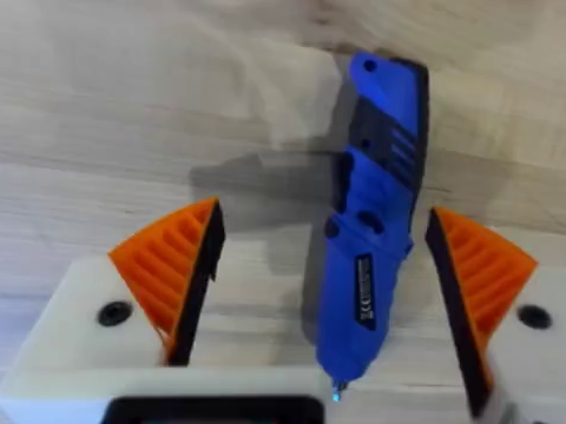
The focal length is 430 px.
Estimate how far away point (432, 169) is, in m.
0.277
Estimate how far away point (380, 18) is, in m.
0.249
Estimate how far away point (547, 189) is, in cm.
29.1
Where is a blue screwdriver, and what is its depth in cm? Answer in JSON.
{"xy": [380, 160], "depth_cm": 23.4}
